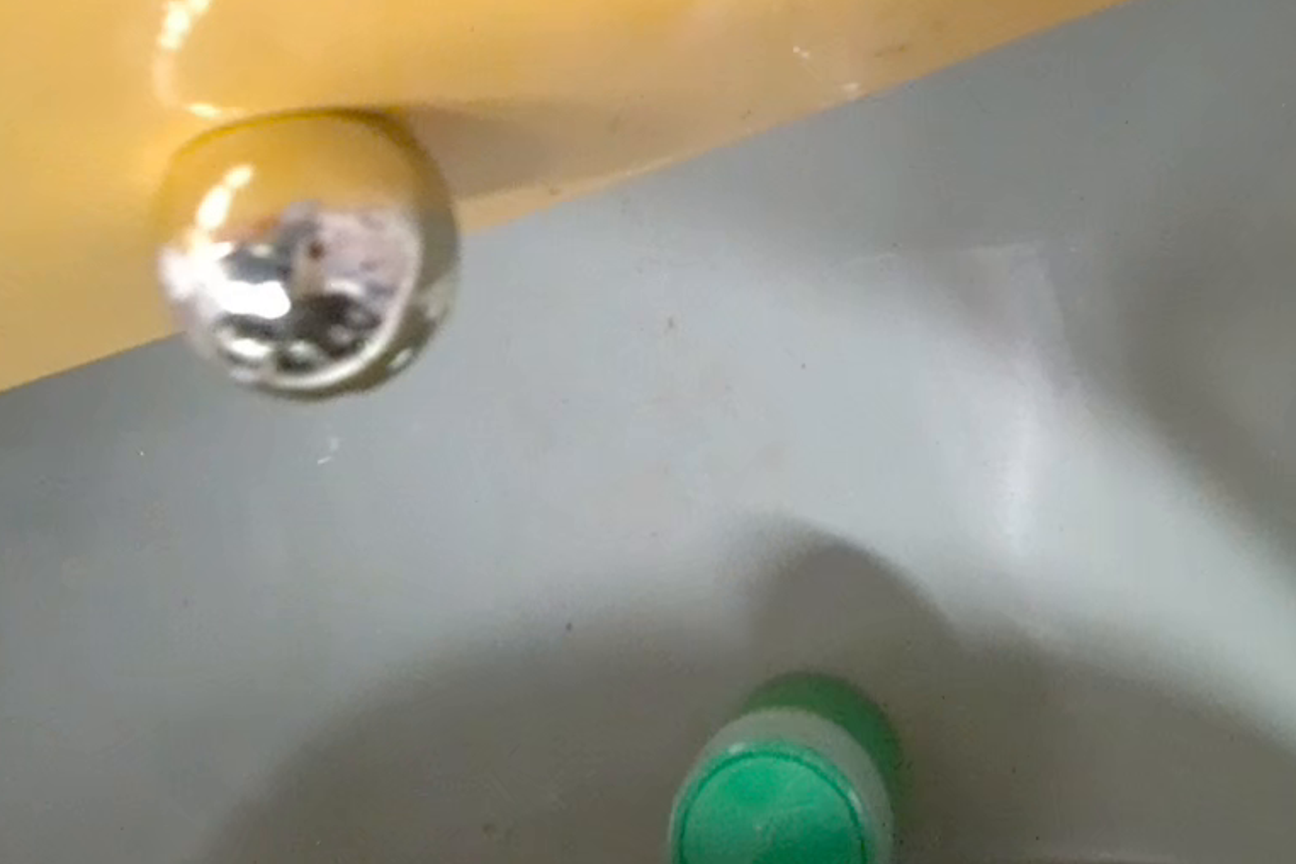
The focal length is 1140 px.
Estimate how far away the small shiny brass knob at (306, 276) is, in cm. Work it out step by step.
Actual size: about 2.0 cm
Edge pixels: (306, 112), (306, 398)
Size in pixels = 398 - 112 = 286 px
Distance from the camera = focal length * actual size / size in pixels = 1140 * 2.0 / 286 = 8.0 cm
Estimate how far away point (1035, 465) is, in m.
0.206
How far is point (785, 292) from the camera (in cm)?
21.5
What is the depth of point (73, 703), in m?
0.179
